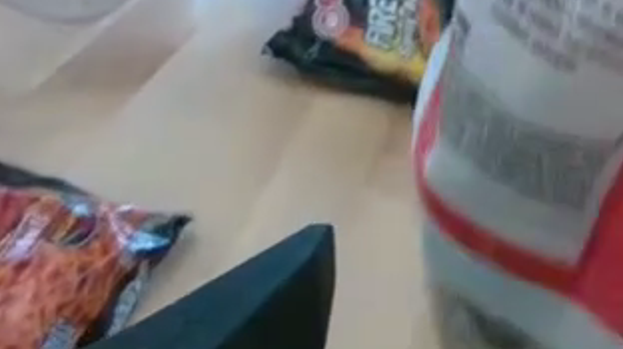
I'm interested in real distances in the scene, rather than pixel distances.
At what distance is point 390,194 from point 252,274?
273 millimetres

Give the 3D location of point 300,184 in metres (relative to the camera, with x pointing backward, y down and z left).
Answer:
(-0.356, 0.005, 0.004)

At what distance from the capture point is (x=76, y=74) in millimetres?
401

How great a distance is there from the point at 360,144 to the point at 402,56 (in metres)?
0.063

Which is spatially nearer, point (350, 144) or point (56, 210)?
point (56, 210)

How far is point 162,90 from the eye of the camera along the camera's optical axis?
0.398m

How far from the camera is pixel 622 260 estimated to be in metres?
0.081

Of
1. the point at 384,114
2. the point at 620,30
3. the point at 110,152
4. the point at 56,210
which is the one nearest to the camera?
the point at 620,30

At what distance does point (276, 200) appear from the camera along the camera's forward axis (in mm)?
347

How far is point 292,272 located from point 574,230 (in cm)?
3.8

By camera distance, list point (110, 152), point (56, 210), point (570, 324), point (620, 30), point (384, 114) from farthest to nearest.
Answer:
point (384, 114) → point (110, 152) → point (56, 210) → point (570, 324) → point (620, 30)

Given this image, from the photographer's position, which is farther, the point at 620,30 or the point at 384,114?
the point at 384,114

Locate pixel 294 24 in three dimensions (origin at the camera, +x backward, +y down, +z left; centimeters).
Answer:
(-42.1, -9.6, 0.9)

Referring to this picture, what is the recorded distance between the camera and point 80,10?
0.445 metres

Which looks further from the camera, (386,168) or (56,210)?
(386,168)

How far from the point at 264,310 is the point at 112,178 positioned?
0.284 meters

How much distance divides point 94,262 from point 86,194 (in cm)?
4.6

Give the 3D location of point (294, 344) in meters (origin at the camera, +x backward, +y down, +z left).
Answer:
(-0.089, 0.022, 0.002)

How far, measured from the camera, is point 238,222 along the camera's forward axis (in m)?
0.334

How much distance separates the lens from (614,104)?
0.236ft

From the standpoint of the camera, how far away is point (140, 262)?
29.3 cm

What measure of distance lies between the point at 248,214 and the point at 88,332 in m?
0.096

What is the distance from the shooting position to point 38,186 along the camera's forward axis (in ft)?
1.014
